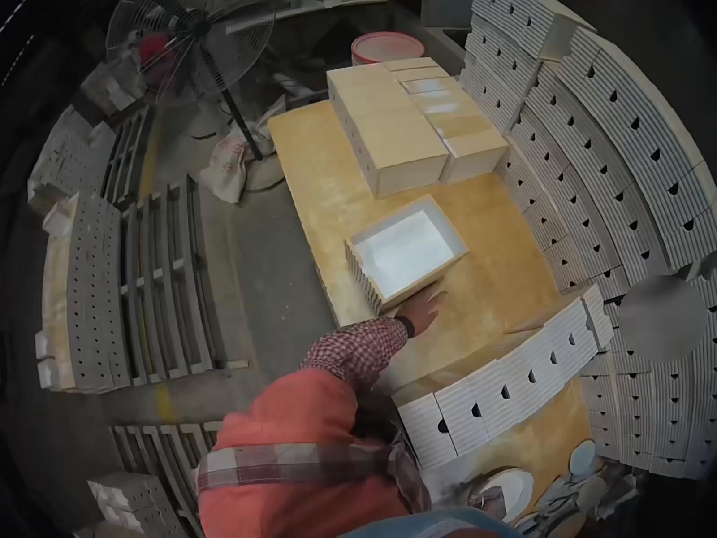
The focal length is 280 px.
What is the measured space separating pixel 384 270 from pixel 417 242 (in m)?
0.097

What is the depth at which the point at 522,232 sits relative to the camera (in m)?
0.682

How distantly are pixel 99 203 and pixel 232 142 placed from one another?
96.6 centimetres

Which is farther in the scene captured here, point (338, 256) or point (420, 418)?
point (338, 256)

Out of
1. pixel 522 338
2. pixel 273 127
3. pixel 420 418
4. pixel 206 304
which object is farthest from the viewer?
pixel 206 304

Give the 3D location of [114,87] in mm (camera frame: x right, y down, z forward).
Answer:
(-2286, -1710, 1366)

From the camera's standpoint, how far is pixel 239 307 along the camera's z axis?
1.293 meters

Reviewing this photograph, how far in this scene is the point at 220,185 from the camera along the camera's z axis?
1390mm

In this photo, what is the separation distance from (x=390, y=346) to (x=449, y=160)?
18.60 inches

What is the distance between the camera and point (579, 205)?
47.0 centimetres

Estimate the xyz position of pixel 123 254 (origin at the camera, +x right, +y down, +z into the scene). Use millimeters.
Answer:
(-1438, -72, 1233)

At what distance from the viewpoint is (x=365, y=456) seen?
0.192 metres

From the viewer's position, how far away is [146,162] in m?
1.457

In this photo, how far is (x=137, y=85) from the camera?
1522mm

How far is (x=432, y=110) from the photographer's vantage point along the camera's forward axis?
2.145ft

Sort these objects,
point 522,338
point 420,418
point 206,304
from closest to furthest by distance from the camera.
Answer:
point 420,418, point 522,338, point 206,304

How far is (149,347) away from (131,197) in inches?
41.65

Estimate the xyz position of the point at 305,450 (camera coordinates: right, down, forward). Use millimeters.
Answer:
(-34, 126, 159)

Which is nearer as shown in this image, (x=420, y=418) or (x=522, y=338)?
(x=420, y=418)

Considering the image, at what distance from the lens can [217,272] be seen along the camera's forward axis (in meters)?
1.360

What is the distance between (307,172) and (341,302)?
0.377m

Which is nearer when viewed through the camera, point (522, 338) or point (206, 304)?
point (522, 338)

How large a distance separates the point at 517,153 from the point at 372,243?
49.9 cm
